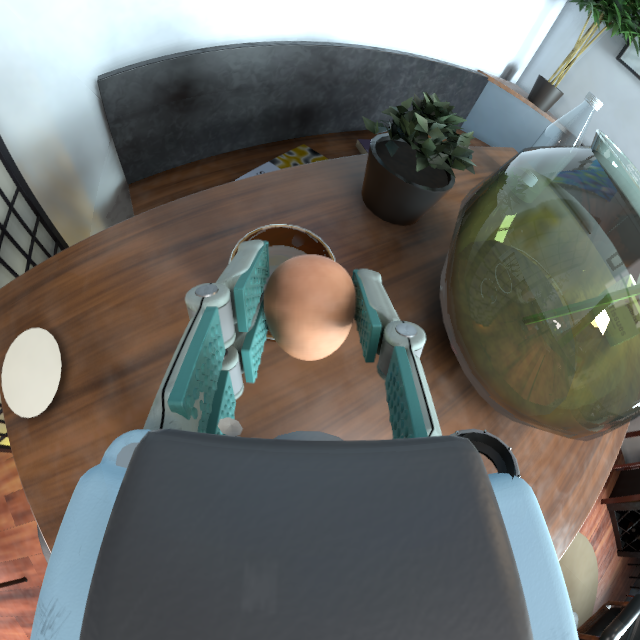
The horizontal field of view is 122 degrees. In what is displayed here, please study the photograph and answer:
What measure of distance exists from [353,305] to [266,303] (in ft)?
0.124

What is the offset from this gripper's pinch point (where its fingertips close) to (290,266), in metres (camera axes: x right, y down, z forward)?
(-0.008, -0.015, -0.008)

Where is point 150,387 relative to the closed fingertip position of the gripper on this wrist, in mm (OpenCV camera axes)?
(-141, 66, 93)

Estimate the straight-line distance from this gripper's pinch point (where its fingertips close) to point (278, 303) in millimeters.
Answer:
17

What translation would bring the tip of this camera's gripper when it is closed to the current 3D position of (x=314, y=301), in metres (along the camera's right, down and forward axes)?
(0.002, 0.001, -0.015)

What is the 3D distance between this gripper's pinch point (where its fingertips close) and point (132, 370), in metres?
0.194

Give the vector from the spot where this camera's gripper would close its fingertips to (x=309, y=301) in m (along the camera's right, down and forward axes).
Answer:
(0.000, 0.001, -0.015)

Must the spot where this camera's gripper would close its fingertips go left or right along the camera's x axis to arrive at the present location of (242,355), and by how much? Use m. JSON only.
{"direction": "left", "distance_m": 0.025}

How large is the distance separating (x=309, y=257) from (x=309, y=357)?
0.046 metres

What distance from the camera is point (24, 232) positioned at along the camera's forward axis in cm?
42.9

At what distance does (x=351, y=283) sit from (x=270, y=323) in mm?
40

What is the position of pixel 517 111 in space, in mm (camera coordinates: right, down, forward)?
(959, -1013, 982)

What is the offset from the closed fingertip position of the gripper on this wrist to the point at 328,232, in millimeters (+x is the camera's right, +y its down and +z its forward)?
(14, -90, 194)

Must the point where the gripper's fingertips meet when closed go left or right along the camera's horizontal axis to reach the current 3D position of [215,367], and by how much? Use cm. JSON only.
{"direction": "left", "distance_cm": 2.5}

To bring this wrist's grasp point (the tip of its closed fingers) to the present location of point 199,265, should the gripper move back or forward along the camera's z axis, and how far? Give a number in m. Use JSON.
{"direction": "forward", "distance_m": 0.147}

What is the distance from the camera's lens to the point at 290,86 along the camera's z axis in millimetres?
669

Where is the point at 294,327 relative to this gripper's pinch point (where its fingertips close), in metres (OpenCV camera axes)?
(-0.006, 0.011, -0.010)

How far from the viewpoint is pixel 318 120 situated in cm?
83.9

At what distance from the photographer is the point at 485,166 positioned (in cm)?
48.9

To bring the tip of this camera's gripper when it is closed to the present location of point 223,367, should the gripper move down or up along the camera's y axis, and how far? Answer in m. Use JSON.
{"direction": "down", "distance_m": 0.024}
